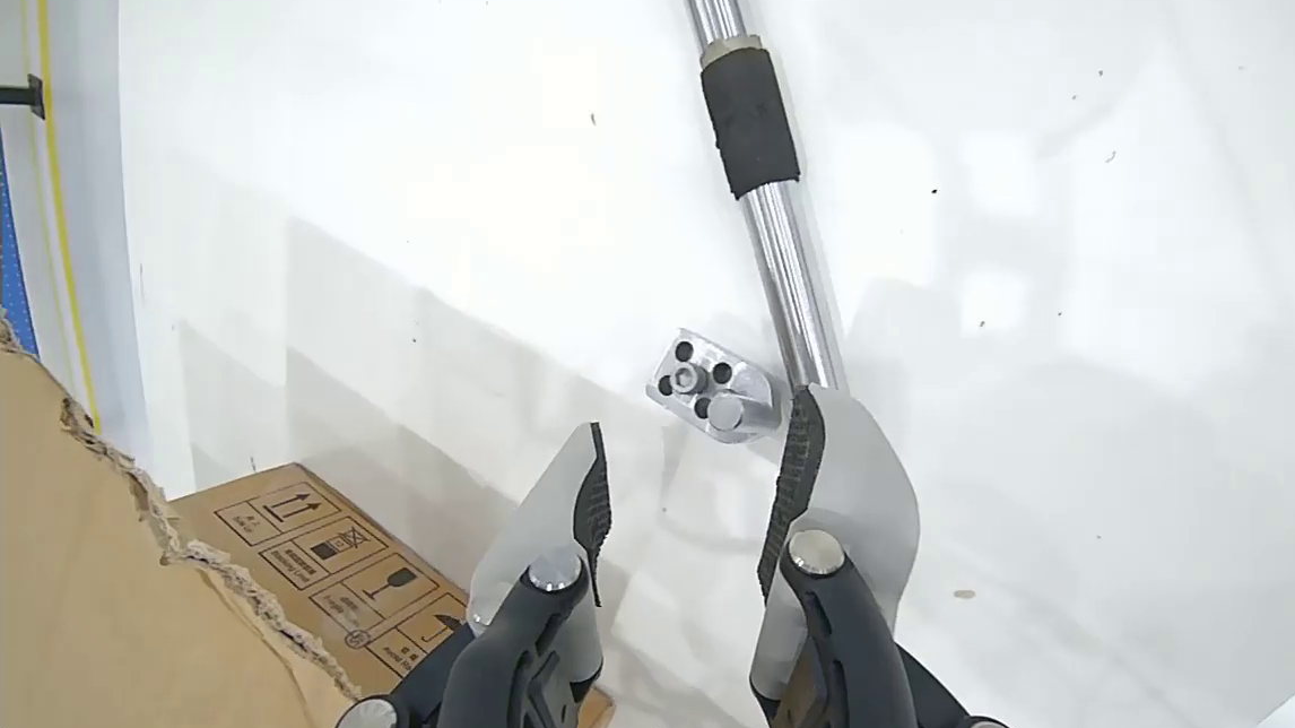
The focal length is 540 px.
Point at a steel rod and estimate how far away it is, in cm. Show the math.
Location: (793, 268)
Edge pixels: (715, 128), (785, 110)
Apparent size = √((785 − 715)² + (128 − 110)²) = 72 px
Physical size ≈ 1.9 cm
Depth = focal length × physical size ÷ apparent size = 540 × 1.9 ÷ 72 = 14.2 cm
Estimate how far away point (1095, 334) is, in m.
0.129
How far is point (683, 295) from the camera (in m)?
0.175
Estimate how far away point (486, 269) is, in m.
0.208
